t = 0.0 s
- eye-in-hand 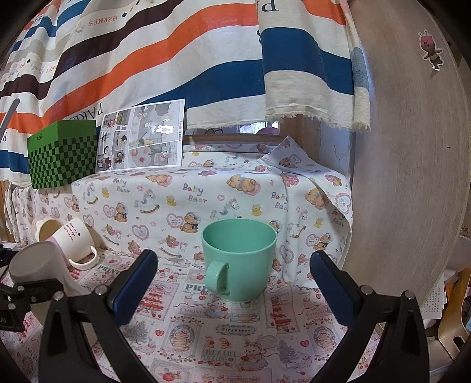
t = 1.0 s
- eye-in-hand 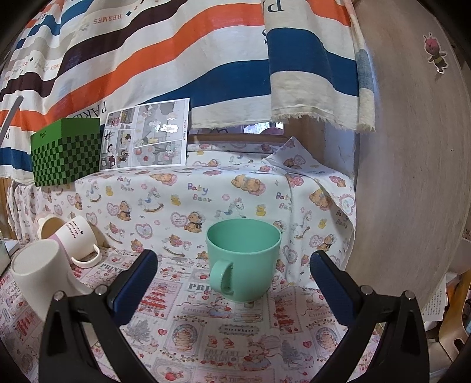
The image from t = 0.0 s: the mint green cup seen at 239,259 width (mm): 78
